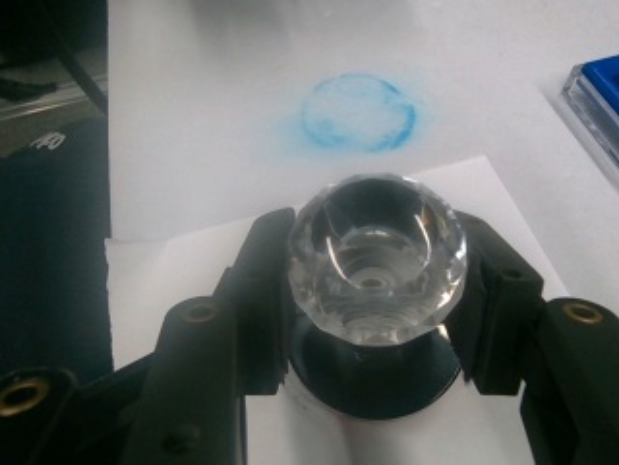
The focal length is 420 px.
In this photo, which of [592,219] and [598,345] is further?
[592,219]

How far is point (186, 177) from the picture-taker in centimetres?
17.1

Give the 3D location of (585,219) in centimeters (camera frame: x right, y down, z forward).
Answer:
(9.9, -0.5, 14.4)

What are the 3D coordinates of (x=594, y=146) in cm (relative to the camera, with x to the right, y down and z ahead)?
(11.2, -3.4, 15.9)

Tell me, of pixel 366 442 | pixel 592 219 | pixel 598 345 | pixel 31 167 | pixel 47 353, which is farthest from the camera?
pixel 31 167

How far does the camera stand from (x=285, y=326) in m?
0.085

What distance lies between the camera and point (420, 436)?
118 millimetres

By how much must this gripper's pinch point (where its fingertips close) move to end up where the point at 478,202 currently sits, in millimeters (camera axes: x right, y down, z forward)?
(48, -18, 41)

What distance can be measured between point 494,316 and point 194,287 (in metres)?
0.103

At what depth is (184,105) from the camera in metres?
0.190

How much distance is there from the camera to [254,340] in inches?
3.08

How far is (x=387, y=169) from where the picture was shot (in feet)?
0.535

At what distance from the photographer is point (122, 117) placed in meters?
0.190

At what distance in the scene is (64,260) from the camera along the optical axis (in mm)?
191

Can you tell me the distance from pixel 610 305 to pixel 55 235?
225 mm

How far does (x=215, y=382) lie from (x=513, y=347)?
5.4 centimetres

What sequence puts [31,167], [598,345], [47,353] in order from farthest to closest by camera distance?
[31,167]
[47,353]
[598,345]

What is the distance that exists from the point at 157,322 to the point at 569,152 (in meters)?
0.165

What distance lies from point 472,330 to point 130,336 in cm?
10.9

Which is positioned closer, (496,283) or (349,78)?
(496,283)

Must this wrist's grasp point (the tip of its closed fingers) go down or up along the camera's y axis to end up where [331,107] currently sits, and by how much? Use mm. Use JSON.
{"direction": "up", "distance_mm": 60}

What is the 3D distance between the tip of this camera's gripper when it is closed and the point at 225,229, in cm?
6.5

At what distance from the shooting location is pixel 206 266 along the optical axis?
150mm

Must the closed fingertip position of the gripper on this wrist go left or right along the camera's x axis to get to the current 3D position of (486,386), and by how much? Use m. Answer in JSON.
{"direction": "right", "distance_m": 0.019}

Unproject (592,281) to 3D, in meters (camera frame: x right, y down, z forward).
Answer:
(0.094, 0.016, 0.133)

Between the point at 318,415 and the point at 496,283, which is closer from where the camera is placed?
the point at 496,283

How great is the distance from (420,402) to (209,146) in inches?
5.16
